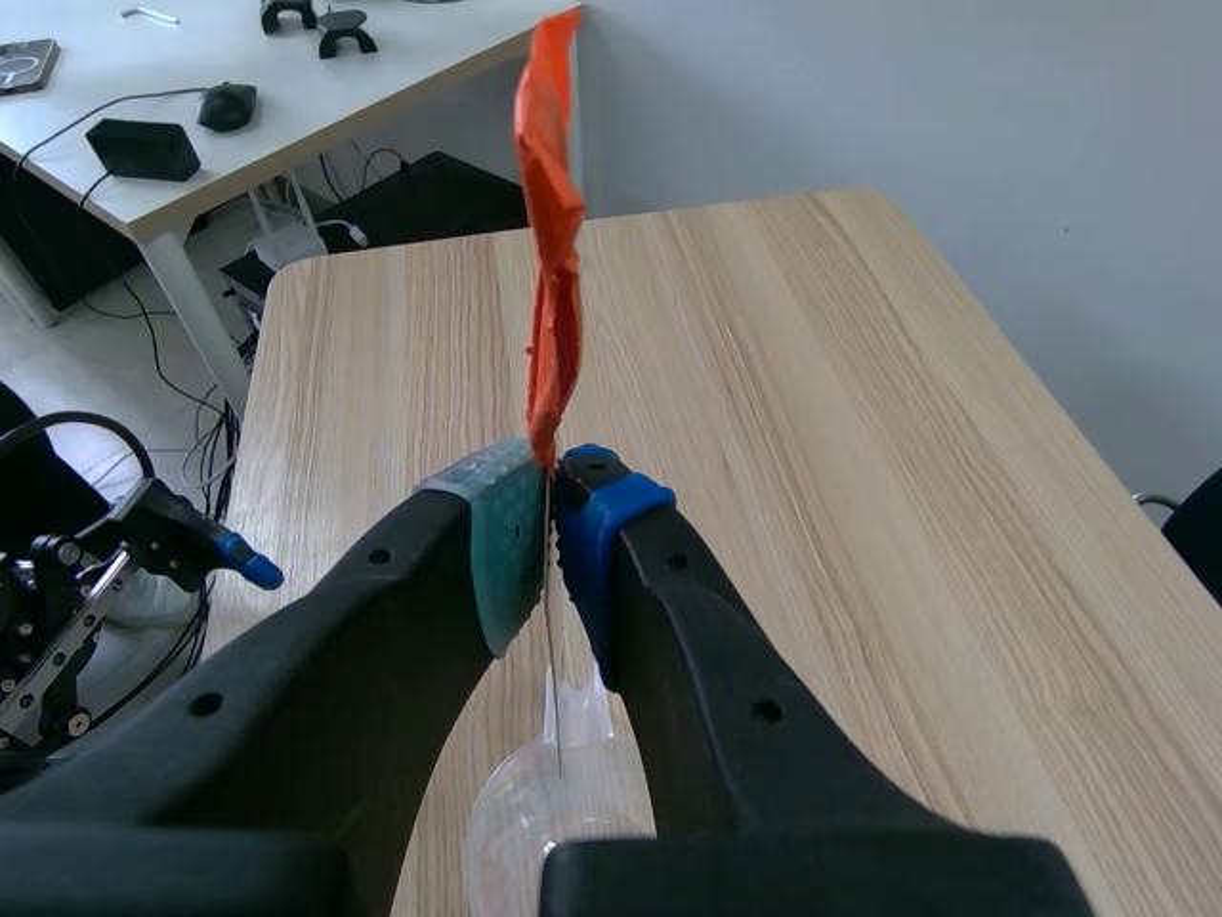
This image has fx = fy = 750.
lens-to-mouse distance (meters) ... 0.892
the mouse grasp width (meters) ... 0.062
depth of the white desk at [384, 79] (meters) ... 0.993
